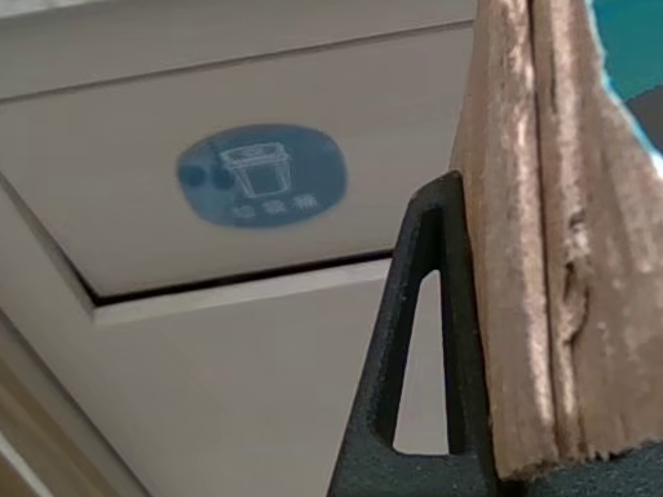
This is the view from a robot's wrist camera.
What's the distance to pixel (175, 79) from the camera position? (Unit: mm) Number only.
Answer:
446
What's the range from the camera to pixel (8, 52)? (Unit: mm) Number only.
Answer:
423
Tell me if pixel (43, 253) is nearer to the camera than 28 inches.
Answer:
yes
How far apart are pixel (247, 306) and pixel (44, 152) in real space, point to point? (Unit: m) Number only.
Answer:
0.184
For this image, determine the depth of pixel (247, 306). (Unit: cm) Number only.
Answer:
60.6
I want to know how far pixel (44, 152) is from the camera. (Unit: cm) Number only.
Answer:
48.3
